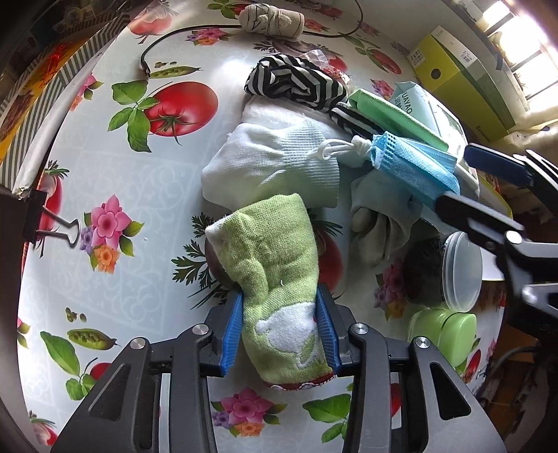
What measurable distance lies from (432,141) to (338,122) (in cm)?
7.6

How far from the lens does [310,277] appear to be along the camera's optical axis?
0.112 meters

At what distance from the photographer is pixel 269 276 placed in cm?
10.9

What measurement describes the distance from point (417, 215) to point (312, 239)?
8.0 cm

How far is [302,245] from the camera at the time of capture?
0.112m

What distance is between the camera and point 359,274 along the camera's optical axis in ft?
0.534

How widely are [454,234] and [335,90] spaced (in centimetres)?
15.4

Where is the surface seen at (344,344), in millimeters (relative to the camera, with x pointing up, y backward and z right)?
(-42, -71, 25)

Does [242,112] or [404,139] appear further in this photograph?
[242,112]

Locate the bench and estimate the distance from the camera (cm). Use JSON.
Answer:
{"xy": [104, 285], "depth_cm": 11.6}

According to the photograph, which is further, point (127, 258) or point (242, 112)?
point (242, 112)

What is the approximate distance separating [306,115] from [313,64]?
0.054m

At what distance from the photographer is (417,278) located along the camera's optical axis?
0.159 m

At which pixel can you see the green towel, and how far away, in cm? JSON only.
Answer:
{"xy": [279, 278], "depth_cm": 11.0}

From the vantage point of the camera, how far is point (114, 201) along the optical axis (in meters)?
0.126

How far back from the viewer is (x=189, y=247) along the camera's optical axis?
137 mm

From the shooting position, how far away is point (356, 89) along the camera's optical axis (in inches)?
7.94

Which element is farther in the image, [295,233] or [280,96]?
[280,96]

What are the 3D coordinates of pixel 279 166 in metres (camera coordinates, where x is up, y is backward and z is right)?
(0.039, -0.121, 0.001)
